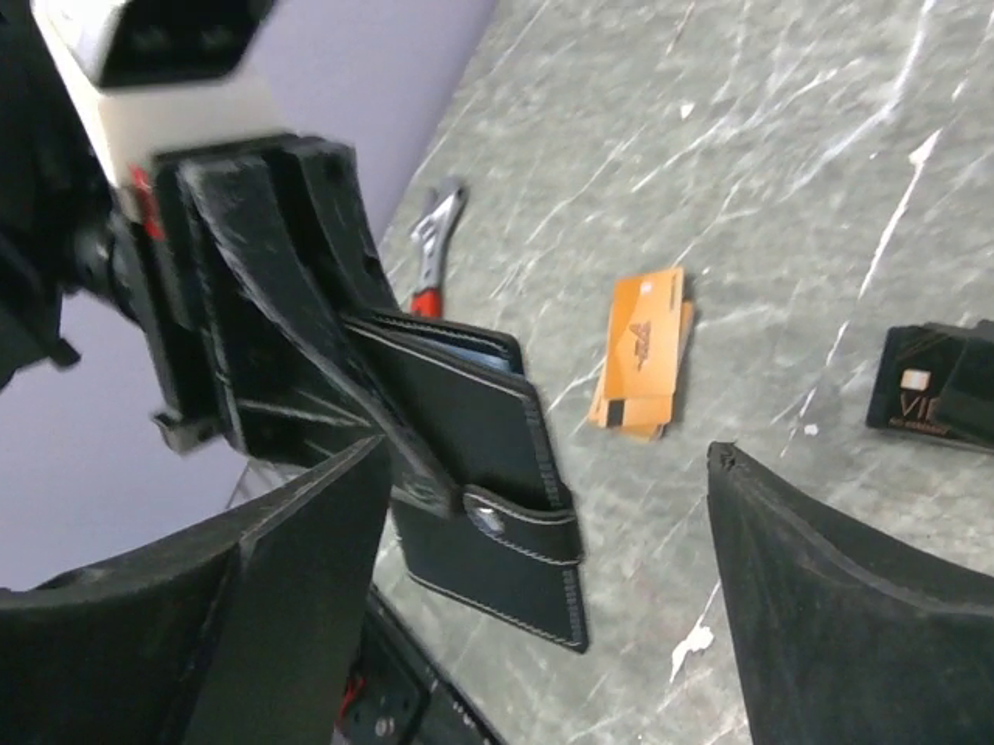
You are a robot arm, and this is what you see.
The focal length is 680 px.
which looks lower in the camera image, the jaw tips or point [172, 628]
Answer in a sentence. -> Point [172, 628] is lower in the camera image.
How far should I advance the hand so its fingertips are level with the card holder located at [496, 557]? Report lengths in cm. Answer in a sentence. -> The card holder located at [496, 557] lies ahead of the gripper tips, along the gripper axis, by 0.8 centimeters.
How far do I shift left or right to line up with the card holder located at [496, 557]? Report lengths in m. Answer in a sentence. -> Measured sideways from the fingers, the position of the card holder located at [496, 557] is 0.017 meters to the left.
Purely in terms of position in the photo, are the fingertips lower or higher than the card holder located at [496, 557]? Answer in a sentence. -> The fingertips are higher in the photo.
